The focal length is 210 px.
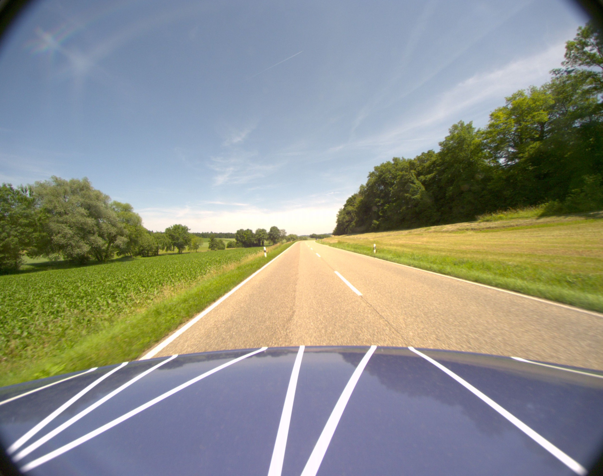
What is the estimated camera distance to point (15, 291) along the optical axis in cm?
1784

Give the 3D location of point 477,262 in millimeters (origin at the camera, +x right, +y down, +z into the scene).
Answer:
(7921, 999, 9595)

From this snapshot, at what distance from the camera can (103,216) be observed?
2418 inches

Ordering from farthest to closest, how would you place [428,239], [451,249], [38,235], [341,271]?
[38,235] → [428,239] → [451,249] → [341,271]

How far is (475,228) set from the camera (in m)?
22.9

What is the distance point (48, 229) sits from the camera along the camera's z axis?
47.7 m

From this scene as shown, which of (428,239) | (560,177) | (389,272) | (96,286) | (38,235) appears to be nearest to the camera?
(389,272)

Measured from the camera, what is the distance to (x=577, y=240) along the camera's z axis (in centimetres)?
1111

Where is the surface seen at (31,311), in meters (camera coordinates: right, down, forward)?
(-12.15, 3.16, 9.47)

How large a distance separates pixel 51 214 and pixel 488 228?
83.8 meters

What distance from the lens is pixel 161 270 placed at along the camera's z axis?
2413cm

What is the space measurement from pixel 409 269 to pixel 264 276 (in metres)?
6.75

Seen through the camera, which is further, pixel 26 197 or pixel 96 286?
pixel 26 197

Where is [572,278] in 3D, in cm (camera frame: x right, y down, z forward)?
(779, 109, 612)

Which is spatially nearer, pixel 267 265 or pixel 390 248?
pixel 267 265

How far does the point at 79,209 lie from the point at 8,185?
10.9 m

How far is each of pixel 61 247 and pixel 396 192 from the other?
8711cm

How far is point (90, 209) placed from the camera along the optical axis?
5782 cm

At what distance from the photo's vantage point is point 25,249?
42.9 meters

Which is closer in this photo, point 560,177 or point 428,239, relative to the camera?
point 428,239

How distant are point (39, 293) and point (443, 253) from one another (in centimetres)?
2780

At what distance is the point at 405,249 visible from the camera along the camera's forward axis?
58.9 feet

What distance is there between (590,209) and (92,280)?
148 feet
